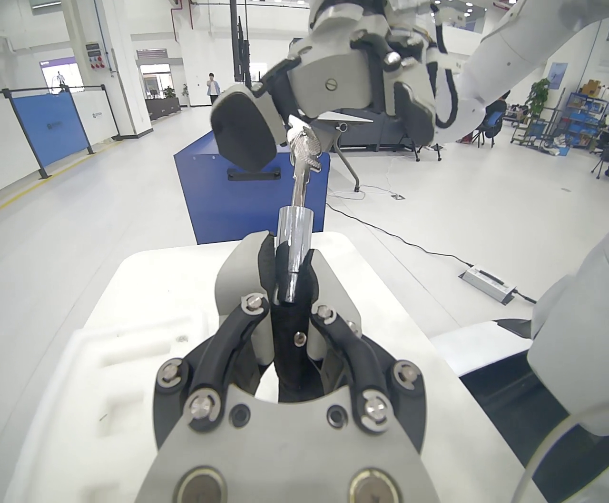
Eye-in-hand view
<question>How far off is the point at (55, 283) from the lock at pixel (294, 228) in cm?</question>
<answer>They're about 192.4 centimetres apart.</answer>
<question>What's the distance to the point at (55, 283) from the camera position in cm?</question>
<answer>133.5 centimetres from the camera.</answer>
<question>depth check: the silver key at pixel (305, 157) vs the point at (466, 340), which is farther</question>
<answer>It would be the point at (466, 340).</answer>
